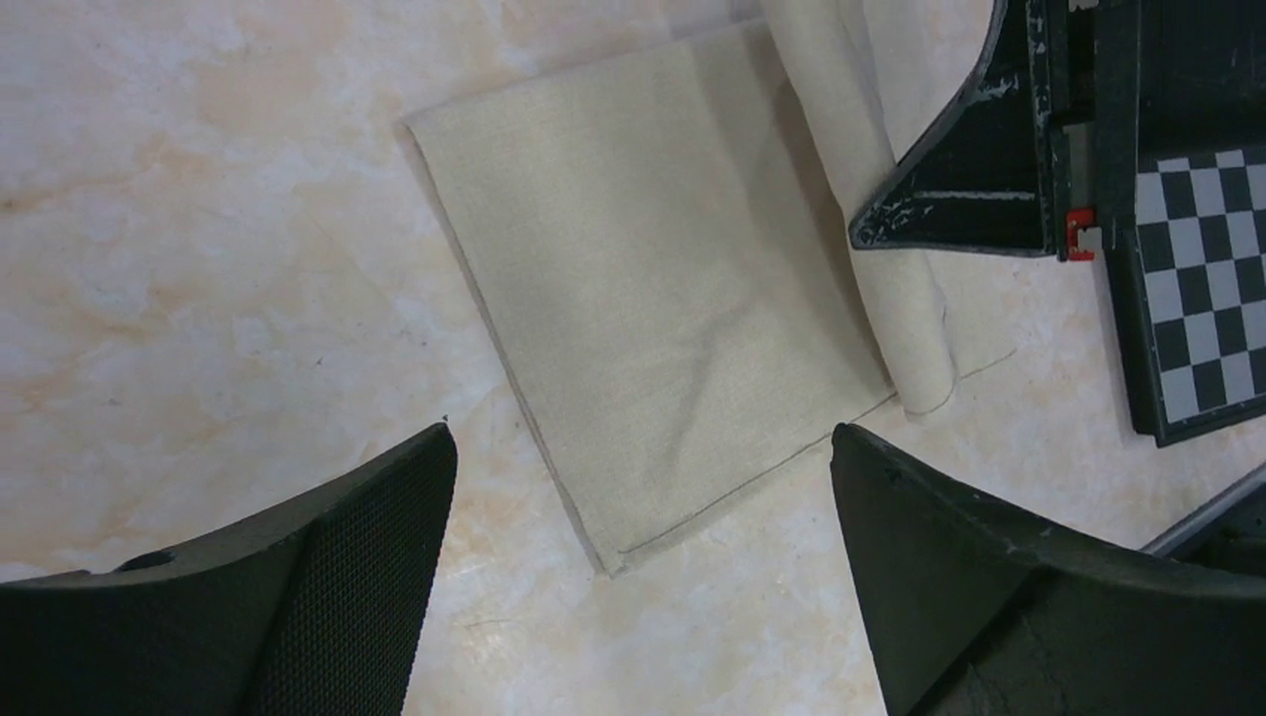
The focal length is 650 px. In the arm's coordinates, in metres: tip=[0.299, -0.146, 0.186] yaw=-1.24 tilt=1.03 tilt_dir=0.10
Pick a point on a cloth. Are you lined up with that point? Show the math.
Cloth: at (630, 179)
Spot straight below the gripper: (518, 438)
Offset right in the picture ~ 0.053 m
Offset up in the picture ~ 0.134 m
Picture right, in the arm's axes = (cos(yaw), sin(yaw)) = (cos(-1.24), sin(-1.24)) = (0.325, -0.946)
Picture up, in the arm's axes = (-sin(yaw), cos(yaw)) = (0.946, 0.325)
Move = offset right * picture right + offset up * picture up = 0.053 * (0.325, -0.946) + 0.134 * (0.946, 0.325) = (0.144, -0.007) m
Goal = tip + move = (0.299, -0.146) + (0.144, -0.007) = (0.443, -0.153) m
Distance to move = sqrt(0.144**2 + (-0.007)**2) = 0.144 m
Lined up (within 0.02 m)? 0.144 >= 0.02, so no
